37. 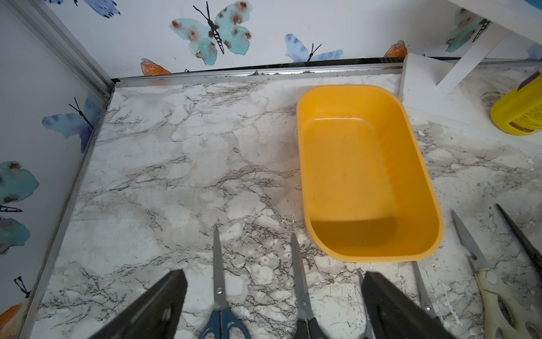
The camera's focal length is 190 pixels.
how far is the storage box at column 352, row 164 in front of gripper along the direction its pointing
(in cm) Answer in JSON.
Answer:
{"answer_cm": 23}
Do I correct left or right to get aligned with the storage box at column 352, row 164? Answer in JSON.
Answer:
{"answer": "right"}
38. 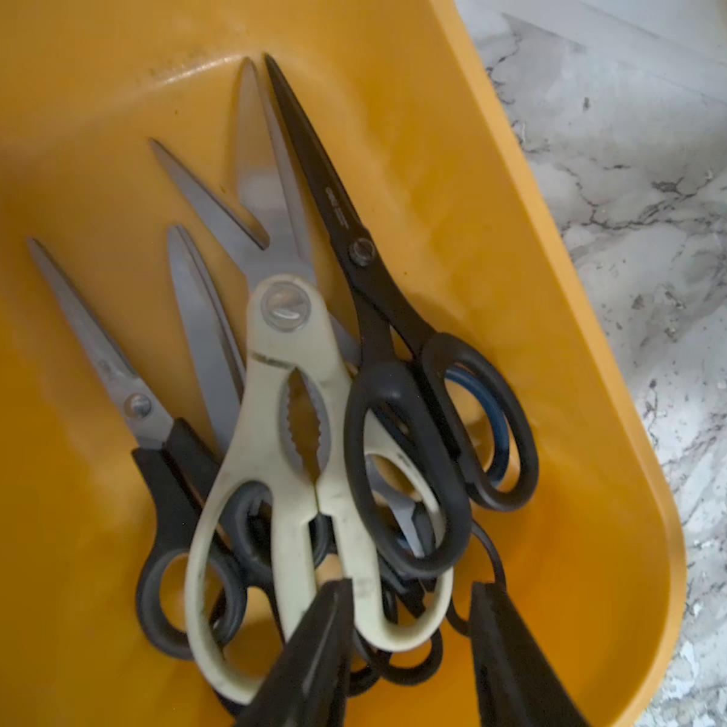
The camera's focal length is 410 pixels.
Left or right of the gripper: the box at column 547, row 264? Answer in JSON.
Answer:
{"answer": "right"}
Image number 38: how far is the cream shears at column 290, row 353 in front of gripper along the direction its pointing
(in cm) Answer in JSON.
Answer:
{"answer_cm": 4}
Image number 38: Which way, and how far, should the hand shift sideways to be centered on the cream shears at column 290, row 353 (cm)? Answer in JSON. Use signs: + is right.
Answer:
{"right_cm": -3}
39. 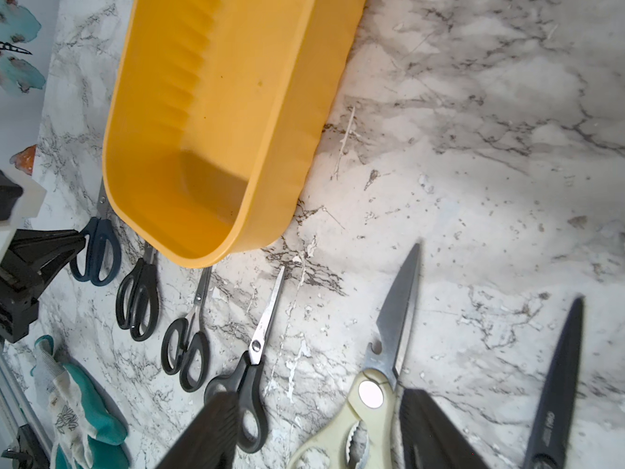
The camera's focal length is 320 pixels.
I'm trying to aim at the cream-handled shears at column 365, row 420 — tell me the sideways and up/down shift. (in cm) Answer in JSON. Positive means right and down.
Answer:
{"right_cm": 3, "down_cm": 9}
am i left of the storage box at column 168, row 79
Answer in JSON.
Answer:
{"answer": false}
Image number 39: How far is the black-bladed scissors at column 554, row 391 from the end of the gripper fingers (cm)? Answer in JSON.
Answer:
{"answer_cm": 13}
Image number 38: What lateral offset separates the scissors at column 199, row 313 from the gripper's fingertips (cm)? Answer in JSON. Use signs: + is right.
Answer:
{"right_cm": -7}
